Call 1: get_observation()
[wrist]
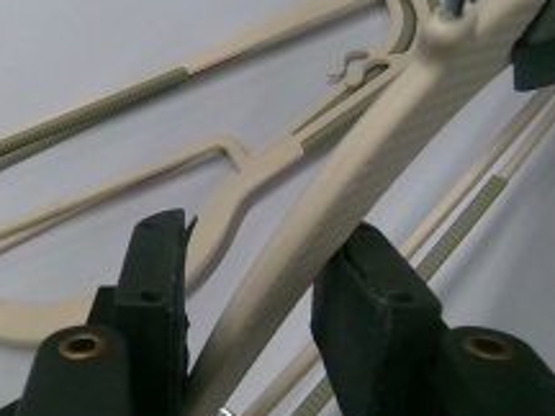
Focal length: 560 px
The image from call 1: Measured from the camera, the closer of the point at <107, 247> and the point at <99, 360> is the point at <99, 360>.
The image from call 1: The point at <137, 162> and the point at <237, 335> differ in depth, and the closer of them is the point at <237, 335>.
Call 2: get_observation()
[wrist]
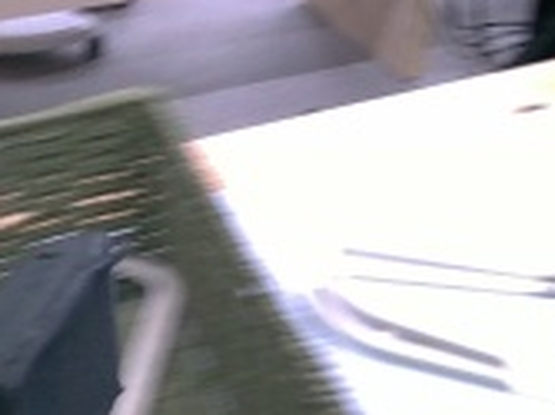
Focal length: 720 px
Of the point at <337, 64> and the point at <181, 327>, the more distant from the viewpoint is the point at <337, 64>.
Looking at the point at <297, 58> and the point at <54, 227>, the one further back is the point at <297, 58>.
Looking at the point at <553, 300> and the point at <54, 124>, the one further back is the point at <553, 300>.
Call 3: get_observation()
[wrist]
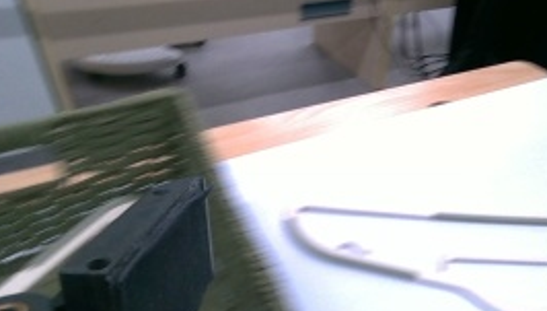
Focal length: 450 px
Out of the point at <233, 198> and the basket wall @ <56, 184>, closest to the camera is the point at <233, 198>.
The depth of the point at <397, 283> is 0.336 meters.
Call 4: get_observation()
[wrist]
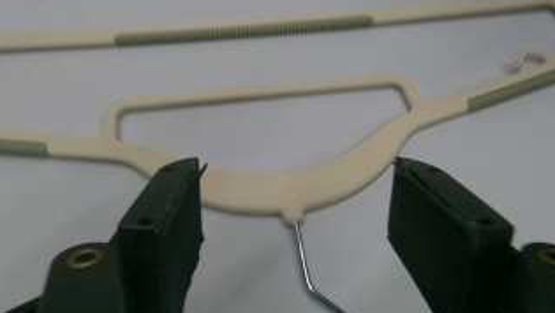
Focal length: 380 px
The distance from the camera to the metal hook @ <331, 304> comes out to 0.137 meters.
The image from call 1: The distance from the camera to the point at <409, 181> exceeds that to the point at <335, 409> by 0.056 meters.
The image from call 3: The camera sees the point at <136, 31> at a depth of 1.423 meters.
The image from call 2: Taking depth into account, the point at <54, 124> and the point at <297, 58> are 1.715 meters apart.
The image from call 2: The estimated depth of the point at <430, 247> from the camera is 0.446 meters.
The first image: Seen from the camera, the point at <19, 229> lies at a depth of 0.237 meters.
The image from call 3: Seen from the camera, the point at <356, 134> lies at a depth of 0.507 meters.
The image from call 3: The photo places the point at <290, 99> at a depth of 1.820 meters.
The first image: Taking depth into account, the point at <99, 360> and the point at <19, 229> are 0.195 meters apart.
